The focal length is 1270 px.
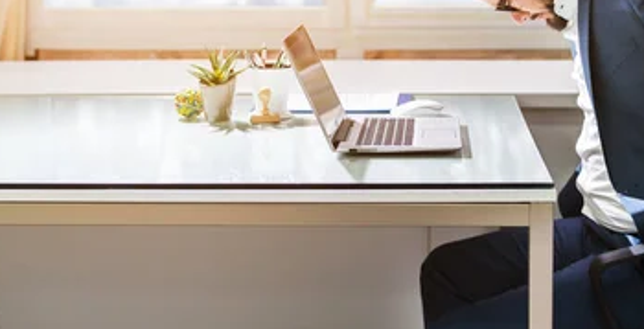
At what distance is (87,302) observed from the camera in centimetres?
278

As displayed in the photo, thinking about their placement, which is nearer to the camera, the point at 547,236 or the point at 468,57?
the point at 547,236

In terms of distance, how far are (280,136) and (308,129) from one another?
0.08 m

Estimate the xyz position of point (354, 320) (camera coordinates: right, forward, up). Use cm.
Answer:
(7, 276, -34)

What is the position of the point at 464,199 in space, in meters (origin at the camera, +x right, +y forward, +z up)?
(0.20, 1.79, -0.05)

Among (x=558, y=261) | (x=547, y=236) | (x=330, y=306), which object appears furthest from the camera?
(x=330, y=306)

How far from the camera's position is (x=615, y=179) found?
1.99 metres

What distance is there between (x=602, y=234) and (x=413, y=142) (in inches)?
14.6

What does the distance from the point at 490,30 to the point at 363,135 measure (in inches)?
44.8

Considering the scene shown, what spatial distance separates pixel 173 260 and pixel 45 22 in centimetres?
89

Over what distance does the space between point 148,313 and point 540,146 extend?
92 centimetres

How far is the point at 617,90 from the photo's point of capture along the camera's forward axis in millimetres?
1931

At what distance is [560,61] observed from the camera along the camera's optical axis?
3112 millimetres

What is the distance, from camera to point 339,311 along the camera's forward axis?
2754 mm

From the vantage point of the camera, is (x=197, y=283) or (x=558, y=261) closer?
(x=558, y=261)

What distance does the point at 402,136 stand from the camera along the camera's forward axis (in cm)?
213

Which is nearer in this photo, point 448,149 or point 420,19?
point 448,149

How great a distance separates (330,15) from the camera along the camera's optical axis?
3.25m

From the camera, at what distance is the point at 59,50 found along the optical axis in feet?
10.9

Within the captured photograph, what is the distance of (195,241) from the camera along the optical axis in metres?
2.74

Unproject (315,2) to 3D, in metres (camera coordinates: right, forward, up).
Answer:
(-0.02, 3.28, 0.42)

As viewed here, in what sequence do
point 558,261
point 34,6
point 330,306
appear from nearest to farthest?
1. point 558,261
2. point 330,306
3. point 34,6

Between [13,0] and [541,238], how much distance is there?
184 centimetres
